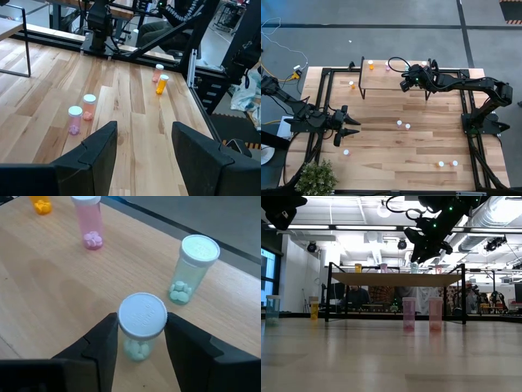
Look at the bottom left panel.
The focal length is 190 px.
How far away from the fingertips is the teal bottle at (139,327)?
14 millimeters
